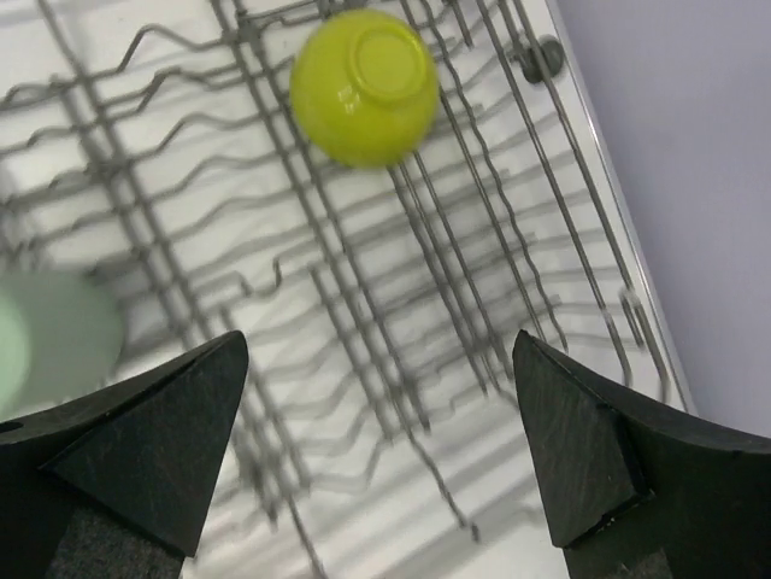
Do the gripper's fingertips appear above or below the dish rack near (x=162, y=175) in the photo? In the photo, the gripper's fingertips are below the dish rack near (x=162, y=175).
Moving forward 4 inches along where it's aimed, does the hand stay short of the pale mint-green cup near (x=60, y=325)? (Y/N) N
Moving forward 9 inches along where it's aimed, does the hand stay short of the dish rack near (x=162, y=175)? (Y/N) N
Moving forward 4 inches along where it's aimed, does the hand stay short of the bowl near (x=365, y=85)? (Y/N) Y
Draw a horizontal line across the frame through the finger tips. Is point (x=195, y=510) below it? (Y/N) Y.
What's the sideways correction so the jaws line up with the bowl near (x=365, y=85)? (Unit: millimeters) Approximately 14 millimeters to the left.
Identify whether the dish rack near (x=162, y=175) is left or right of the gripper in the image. Left for the dish rack near (x=162, y=175).
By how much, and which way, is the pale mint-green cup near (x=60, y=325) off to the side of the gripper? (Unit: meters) Just about 0.156 meters to the left.
